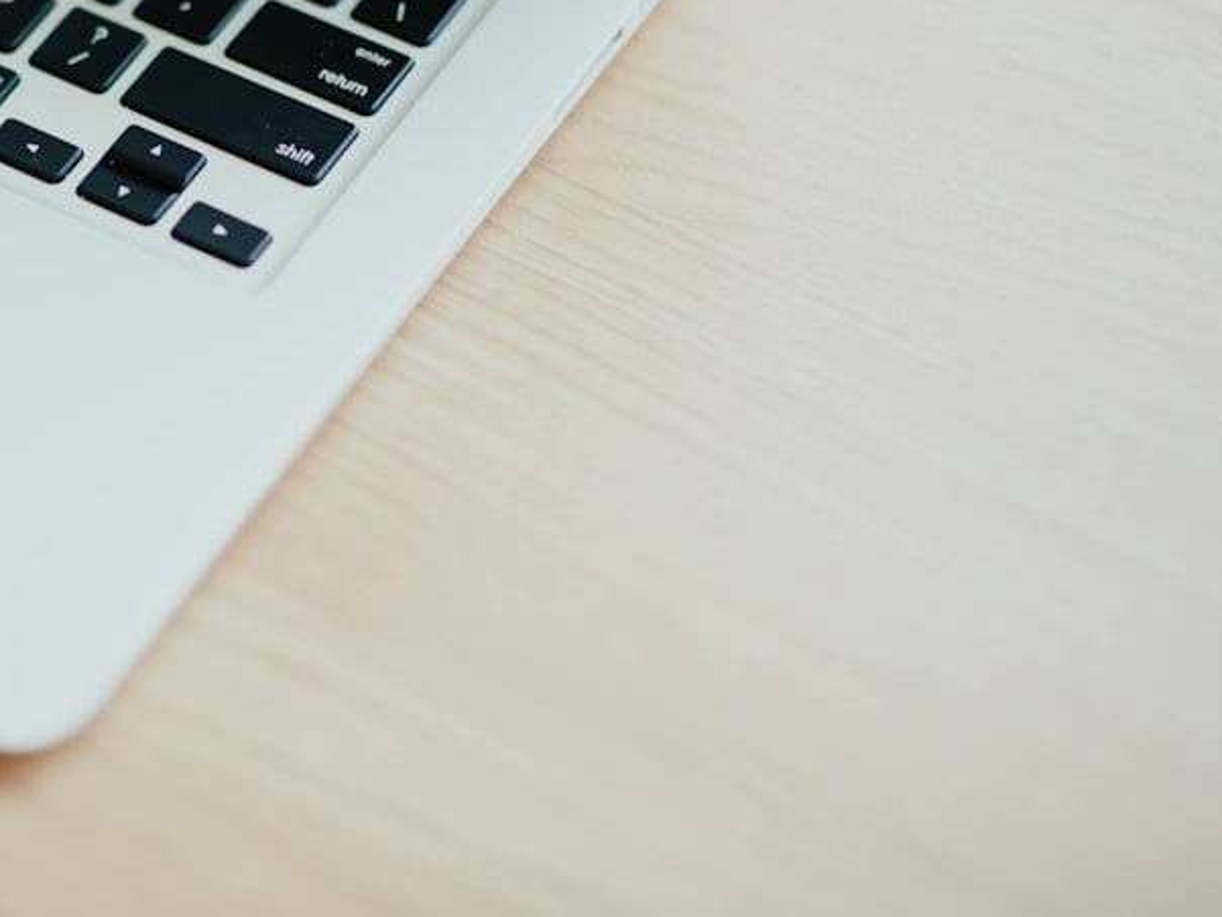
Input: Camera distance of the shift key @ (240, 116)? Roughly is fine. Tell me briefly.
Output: 54 centimetres from the camera.
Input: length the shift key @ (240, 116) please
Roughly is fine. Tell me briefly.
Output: around 4 centimetres
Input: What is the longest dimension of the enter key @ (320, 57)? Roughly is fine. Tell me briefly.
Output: It measures roughly 3 centimetres.
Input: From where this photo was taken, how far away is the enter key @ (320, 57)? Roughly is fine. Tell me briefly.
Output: 55 centimetres.
